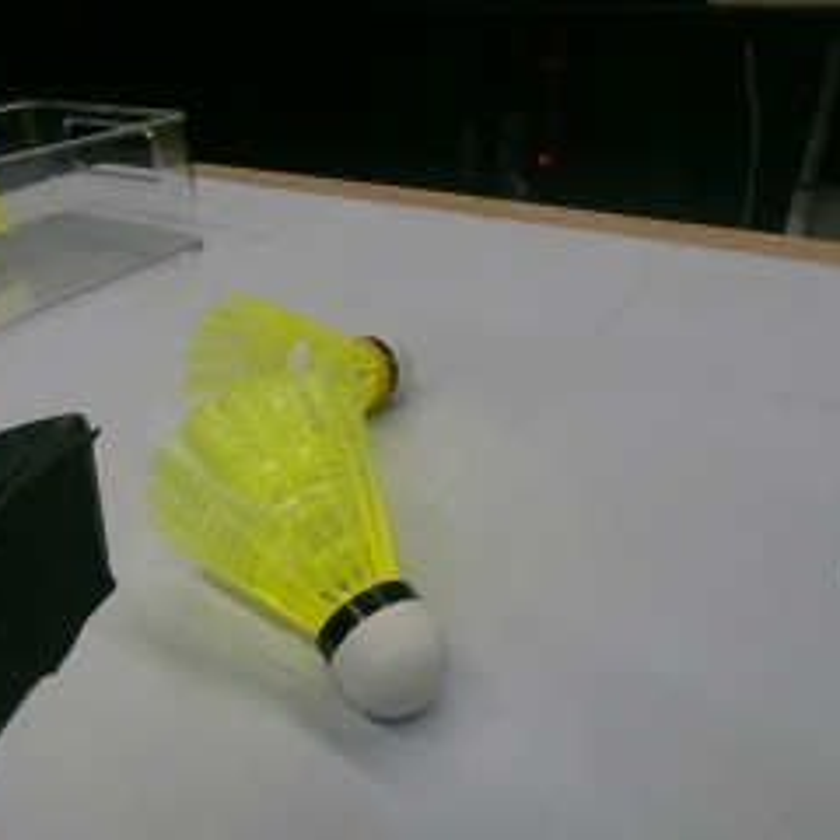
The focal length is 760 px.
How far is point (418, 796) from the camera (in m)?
0.159
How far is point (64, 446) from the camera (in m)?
0.075
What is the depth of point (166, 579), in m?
0.217
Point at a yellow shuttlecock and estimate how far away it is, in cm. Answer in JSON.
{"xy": [267, 495], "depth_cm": 18.0}
